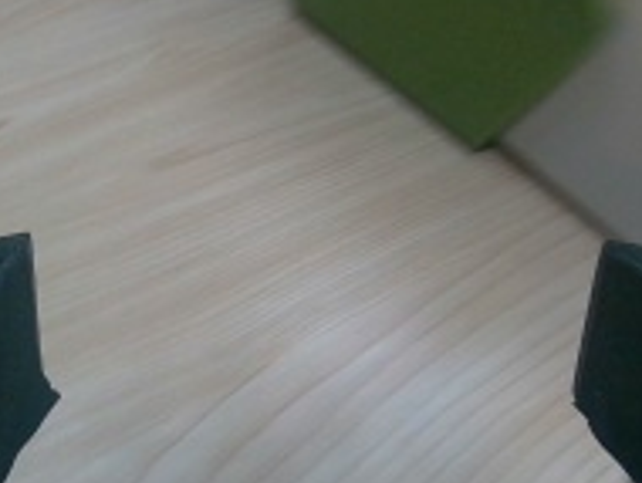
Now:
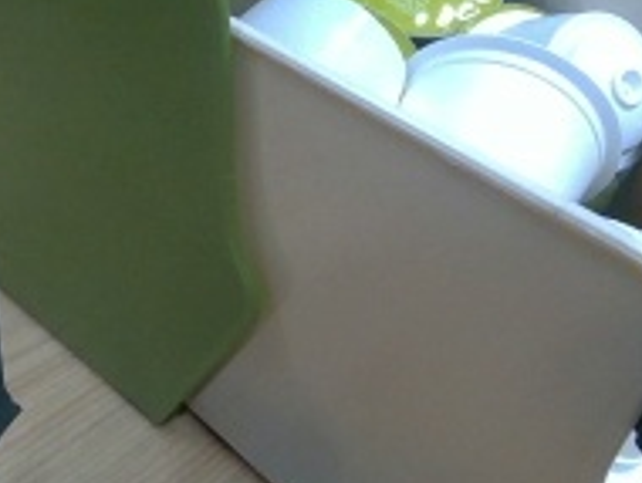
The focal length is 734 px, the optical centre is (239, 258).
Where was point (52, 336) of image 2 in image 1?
[392, 88]
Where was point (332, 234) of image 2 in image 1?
out of view
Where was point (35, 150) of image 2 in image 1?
out of view
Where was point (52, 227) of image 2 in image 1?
out of view
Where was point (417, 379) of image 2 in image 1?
out of view
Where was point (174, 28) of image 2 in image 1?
out of view
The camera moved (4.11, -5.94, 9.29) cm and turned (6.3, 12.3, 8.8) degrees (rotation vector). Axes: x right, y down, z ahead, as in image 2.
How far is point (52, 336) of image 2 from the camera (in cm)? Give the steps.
Match in image 1: (392, 88)
Lens distortion: small
With the camera's turn undone = (392, 88) rotated by (-6.3, -12.3, -8.8) degrees = (211, 165)
Shift in y = 165 − 336 = -171 px
Pixels from centre = 165 − 258 = -93 px
Depth = (focal length × move down − pixels from centre × move ahead) / shift = (734 × (-5.94) − (-93) × 9.29) / (-171) = (-4359.96 − (-863.97)) / (-171) = -3495.99 / (-171) = 20.4 cm
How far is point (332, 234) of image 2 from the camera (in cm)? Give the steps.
Match in image 1: out of view, so can't triangulate
Depth ≈ 10.6 cm
